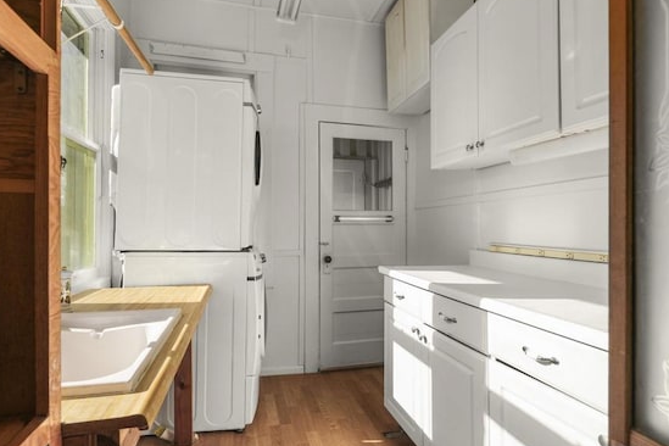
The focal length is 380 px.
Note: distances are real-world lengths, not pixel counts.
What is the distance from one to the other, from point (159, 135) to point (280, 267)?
136 cm

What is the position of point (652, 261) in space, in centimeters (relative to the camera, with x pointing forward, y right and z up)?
(54, 44, -5)

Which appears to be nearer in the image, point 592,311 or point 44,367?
point 44,367

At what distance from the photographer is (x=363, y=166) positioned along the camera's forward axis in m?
3.15

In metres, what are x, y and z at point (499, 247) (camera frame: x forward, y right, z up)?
(2.13, 0.91, -0.14)

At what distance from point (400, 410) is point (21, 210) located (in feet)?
6.32

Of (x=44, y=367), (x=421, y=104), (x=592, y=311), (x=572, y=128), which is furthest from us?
(x=421, y=104)

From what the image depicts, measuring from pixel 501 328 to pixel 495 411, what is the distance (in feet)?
0.95

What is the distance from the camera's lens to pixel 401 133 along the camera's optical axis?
126 inches

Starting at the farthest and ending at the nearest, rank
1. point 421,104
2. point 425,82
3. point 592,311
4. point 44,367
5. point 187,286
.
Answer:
1. point 421,104
2. point 425,82
3. point 187,286
4. point 592,311
5. point 44,367

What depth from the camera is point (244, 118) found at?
2.07m

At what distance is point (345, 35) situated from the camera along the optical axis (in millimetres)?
3088

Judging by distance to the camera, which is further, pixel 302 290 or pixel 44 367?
pixel 302 290

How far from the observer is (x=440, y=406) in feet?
5.29

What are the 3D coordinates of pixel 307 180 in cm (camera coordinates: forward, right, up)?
(299, -22, 34)

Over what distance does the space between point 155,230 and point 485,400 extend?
1.72 m

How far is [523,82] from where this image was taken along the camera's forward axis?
158 centimetres

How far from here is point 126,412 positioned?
2.39 feet

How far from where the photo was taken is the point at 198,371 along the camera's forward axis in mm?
2033

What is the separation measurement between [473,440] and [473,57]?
171cm

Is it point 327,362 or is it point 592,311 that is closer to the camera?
point 592,311

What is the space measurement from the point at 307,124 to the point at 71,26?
1.60 meters

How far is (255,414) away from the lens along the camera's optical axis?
2.29 meters
